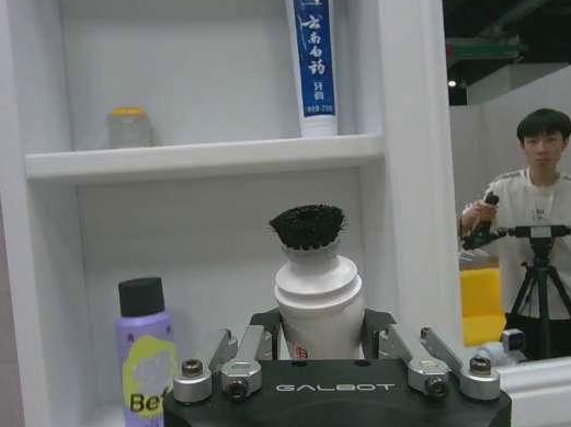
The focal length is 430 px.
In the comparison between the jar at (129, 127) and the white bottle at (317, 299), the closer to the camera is the white bottle.
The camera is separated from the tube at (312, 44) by 37 cm.
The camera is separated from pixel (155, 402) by 34 cm.
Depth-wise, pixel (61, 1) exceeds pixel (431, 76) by 7 cm.
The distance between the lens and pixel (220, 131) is 41 cm.
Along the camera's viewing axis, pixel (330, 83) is 37 cm out.
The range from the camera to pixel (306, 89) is 37 cm.
